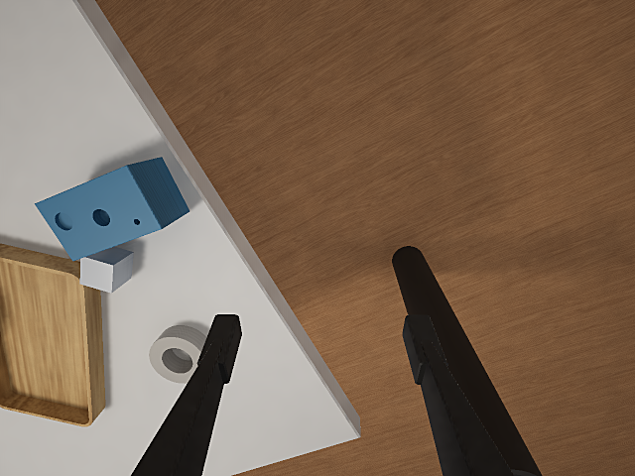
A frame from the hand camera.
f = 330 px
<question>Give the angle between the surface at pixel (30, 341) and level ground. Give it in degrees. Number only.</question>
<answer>0</answer>
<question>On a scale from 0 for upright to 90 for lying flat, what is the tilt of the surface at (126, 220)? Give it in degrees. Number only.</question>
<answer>90</answer>
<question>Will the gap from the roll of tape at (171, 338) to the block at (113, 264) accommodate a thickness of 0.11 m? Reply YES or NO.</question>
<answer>NO.</answer>
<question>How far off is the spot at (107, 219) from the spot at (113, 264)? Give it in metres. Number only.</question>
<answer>0.05</answer>
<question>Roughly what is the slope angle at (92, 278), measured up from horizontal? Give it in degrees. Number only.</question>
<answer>0</answer>
